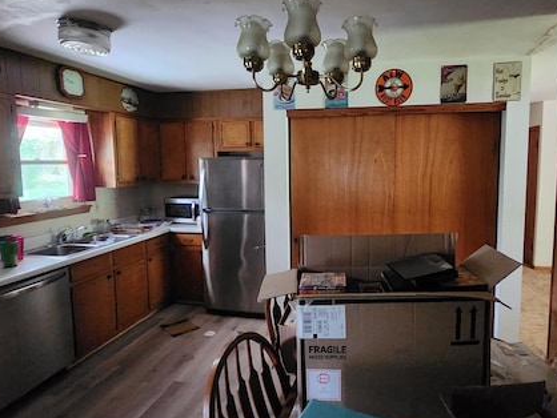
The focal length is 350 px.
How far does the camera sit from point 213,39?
229 cm

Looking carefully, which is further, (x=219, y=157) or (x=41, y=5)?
(x=219, y=157)

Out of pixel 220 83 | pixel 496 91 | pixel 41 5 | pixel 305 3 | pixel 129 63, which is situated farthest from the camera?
pixel 220 83

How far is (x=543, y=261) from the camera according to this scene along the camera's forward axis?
451cm

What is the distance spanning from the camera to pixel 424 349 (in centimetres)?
92

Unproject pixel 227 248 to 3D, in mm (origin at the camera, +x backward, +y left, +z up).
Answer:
(-3627, 481, -384)

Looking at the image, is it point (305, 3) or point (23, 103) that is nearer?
point (305, 3)

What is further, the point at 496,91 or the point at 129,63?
the point at 129,63

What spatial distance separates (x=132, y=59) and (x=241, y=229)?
5.66ft

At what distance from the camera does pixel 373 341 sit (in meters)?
0.94

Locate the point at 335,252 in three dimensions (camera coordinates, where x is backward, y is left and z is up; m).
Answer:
(-1.23, -0.21, -0.15)

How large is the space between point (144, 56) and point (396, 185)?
221cm

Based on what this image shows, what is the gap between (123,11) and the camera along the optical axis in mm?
1915

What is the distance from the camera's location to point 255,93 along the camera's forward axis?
3.82 m

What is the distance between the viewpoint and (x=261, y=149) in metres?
3.88

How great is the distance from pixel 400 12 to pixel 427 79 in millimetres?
981

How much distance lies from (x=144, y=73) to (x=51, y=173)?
4.01 feet

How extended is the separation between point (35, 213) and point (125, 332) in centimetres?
129

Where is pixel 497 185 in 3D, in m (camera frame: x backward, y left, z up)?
(-2.63, -1.77, 0.19)

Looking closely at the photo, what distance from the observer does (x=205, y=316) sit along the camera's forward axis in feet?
12.5

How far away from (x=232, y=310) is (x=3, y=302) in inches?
74.0

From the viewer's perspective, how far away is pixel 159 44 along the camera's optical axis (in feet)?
8.03

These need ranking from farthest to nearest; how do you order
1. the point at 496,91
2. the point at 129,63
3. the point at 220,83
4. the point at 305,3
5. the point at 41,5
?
the point at 220,83
the point at 129,63
the point at 496,91
the point at 41,5
the point at 305,3
